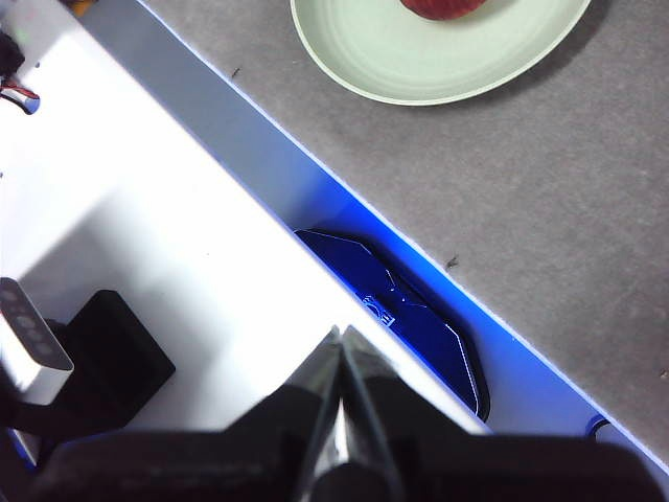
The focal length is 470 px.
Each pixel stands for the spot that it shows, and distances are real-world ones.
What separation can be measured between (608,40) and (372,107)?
0.489 feet

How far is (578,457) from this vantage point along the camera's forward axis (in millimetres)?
55

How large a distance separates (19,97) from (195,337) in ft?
0.96

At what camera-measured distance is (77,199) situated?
402mm

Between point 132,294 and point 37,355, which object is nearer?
point 37,355

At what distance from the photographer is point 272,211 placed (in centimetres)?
34.3

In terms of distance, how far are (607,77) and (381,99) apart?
0.14 meters

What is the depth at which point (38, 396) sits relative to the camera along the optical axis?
31.3 cm

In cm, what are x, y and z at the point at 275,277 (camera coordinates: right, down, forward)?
(-4.8, 2.0, 33.4)

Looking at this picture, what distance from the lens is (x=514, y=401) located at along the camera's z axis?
963mm

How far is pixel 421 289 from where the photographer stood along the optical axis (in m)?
1.04

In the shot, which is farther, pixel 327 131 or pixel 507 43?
pixel 327 131

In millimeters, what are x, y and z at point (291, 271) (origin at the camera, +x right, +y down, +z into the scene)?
(-36, 15, 330)

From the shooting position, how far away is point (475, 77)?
0.30 m

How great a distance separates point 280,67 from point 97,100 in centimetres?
17.2

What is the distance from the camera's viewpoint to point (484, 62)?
302mm

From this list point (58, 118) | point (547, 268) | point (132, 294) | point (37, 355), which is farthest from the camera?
point (58, 118)

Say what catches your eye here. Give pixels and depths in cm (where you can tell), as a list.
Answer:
- apple [444, 7]
- blue-lit strip [376, 283]: 99.5 cm
- green plate [418, 58]: 31.9 cm
